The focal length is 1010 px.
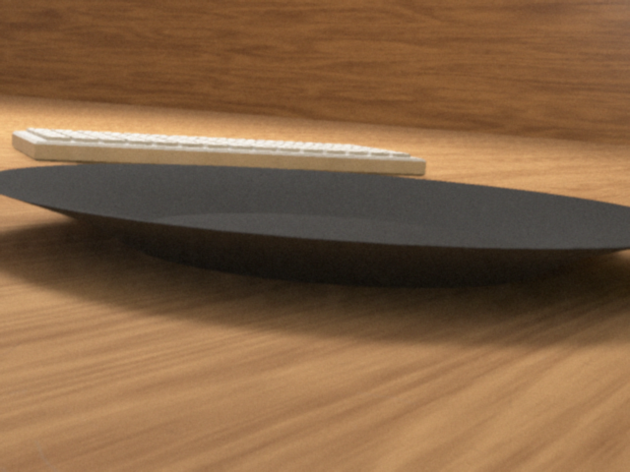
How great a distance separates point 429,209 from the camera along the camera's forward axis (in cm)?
44.3

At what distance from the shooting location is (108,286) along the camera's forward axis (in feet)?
0.888

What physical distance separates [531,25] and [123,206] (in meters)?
2.441

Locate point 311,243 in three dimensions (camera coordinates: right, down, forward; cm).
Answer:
(-0.1, 0.2, 25.1)

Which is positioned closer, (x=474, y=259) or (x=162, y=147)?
(x=474, y=259)

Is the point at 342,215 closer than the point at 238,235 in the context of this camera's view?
No

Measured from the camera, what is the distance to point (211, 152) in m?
0.731

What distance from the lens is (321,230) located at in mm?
388

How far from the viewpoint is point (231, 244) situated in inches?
10.56

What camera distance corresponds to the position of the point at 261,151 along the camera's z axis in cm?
74.7

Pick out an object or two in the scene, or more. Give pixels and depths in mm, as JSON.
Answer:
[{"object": "keyboard", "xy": [210, 152], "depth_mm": 731}]

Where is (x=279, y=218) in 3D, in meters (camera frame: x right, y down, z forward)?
(-0.015, -0.007, 0.417)

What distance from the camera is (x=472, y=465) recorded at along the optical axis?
0.152 meters

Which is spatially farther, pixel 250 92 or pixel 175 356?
pixel 250 92

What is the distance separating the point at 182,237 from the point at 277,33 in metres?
2.910

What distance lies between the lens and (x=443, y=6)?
9.214 feet

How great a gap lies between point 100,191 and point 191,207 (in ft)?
0.129

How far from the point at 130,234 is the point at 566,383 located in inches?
5.69
